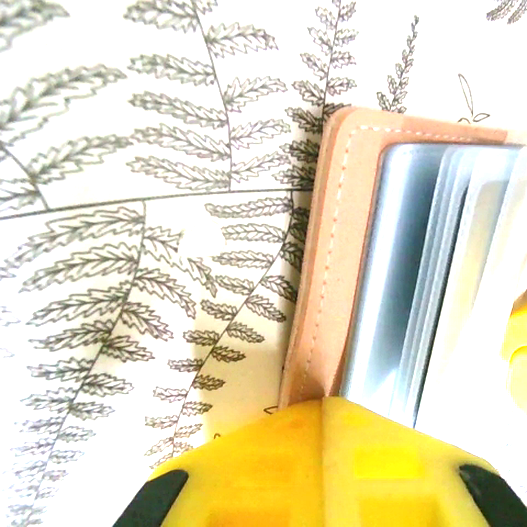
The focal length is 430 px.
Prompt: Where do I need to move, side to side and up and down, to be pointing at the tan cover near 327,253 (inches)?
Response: 0.0 inches to the right and 1.6 inches up

